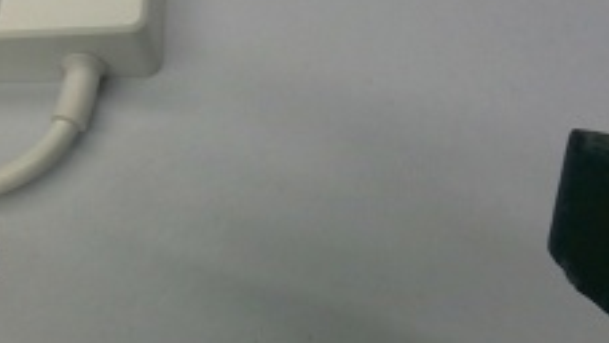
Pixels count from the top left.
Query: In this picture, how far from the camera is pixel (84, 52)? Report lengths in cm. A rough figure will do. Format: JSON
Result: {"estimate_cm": 16}
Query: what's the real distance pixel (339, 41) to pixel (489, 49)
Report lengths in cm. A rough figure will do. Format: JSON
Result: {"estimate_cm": 5}
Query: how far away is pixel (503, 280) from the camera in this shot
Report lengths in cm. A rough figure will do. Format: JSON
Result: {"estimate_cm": 16}
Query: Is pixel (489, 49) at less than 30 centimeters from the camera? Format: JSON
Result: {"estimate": true}
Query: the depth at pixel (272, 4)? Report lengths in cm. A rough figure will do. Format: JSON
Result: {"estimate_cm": 19}
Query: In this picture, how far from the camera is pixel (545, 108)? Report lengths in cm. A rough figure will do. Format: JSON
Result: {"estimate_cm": 18}
